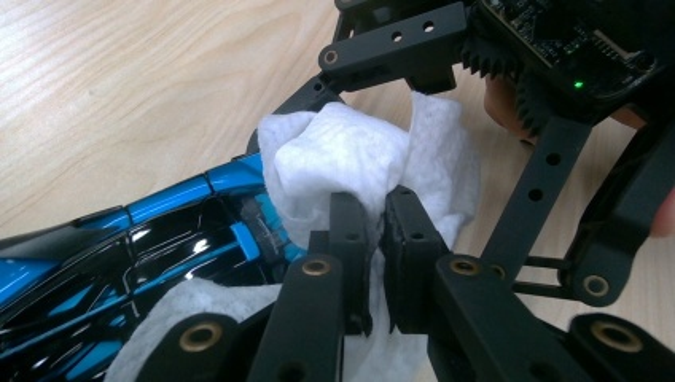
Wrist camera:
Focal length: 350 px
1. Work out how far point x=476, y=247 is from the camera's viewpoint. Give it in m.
0.148 metres
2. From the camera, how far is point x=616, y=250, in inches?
3.1 inches
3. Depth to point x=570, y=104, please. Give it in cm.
8.8 centimetres
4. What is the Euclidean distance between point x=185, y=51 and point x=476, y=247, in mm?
164 millimetres
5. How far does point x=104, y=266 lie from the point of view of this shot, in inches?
3.4 inches
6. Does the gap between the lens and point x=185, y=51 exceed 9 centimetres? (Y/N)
Y
